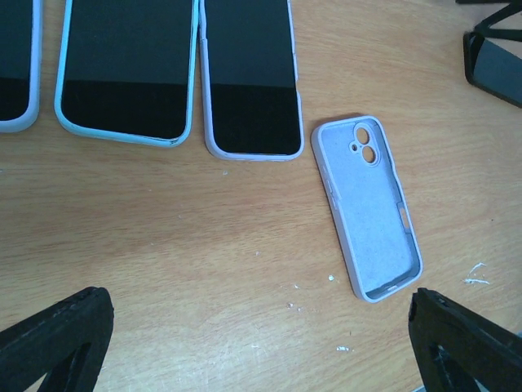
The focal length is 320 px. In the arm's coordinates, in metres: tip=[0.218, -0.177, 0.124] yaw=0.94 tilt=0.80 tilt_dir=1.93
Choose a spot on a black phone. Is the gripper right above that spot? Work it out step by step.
Black phone: pixel (20, 37)
Where the gripper would land: (167, 278)
Gap right in the image: about -0.088 m
Gap up in the image: about 0.125 m
Image right, in the arm's axes = (cos(yaw), sin(yaw)) = (cos(0.94), sin(0.94)) = (0.590, 0.808)
Image up, in the arm's axes = (-sin(yaw), cos(yaw)) = (-0.808, 0.590)
Move = gap right * image right + gap up * image up = -0.088 * (0.590, 0.808) + 0.125 * (-0.808, 0.590) = (-0.153, 0.003) m
Goal = tip + move = (0.218, -0.177) + (-0.153, 0.003) = (0.065, -0.174) m
Distance to move = sqrt((-0.153)^2 + 0.003^2) = 0.153 m
Lined up (within 0.02 m)? 0.153 >= 0.02, so no
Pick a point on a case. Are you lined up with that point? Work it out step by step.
Case: pixel (373, 226)
Where the gripper would land: (167, 278)
Gap right in the image: about 0.173 m
Gap up in the image: about 0.040 m
Image right, in the arm's axes = (cos(yaw), sin(yaw)) = (cos(0.94), sin(0.94)) = (0.590, 0.808)
Image up, in the arm's axes = (-sin(yaw), cos(yaw)) = (-0.808, 0.590)
Move = gap right * image right + gap up * image up = 0.173 * (0.590, 0.808) + 0.040 * (-0.808, 0.590) = (0.070, 0.163) m
Goal = tip + move = (0.218, -0.177) + (0.070, 0.163) = (0.288, -0.014) m
Distance to move = sqrt(0.070^2 + 0.163^2) = 0.177 m
Lined up (within 0.02 m)? 0.177 >= 0.02, so no
